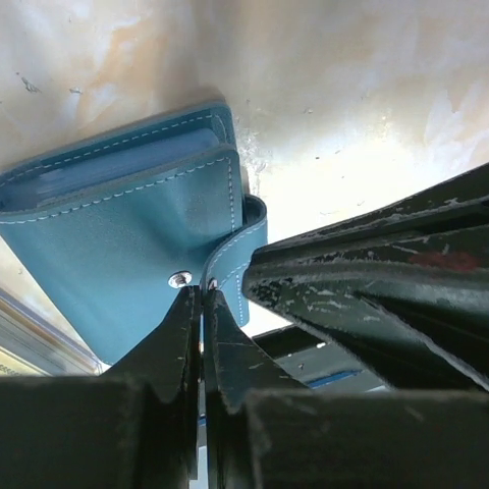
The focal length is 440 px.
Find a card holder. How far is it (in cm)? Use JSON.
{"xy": [125, 218], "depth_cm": 13.1}
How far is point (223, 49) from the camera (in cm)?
12.1
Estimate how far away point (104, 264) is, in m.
0.142
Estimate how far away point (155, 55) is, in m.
0.117
